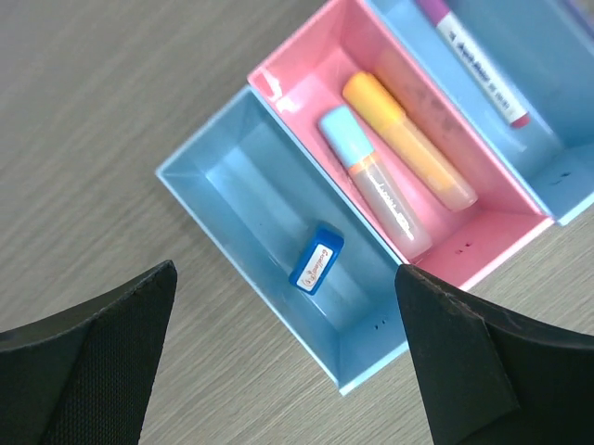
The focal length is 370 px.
In the real world, how long is the yellow marker? Give it in centimeters.
11.7
What's the grasp width for the yellow marker? Give it in centimeters.
2.1
Quick one: depth of the pink bin at <343, 41>? Give it in centimeters.
24.4
The blue bin at <246, 180> is how far from the camera? Give it in centimeters.
27.2
